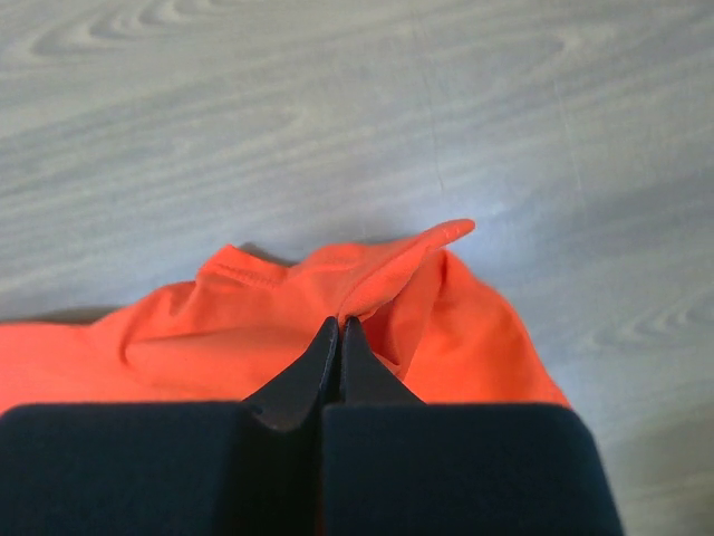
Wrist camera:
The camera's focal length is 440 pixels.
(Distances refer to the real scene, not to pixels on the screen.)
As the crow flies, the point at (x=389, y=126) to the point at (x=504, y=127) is 6.3cm.
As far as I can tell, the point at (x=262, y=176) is 24.5cm from the camera.
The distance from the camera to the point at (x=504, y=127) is 23.9cm.
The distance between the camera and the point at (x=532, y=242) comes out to 24.0cm.
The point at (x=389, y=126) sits 24.1cm from the camera.
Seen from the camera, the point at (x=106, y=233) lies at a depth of 25.0cm.
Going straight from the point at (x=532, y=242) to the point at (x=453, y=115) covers 8.2cm.
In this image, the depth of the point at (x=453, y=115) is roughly 23.9cm.
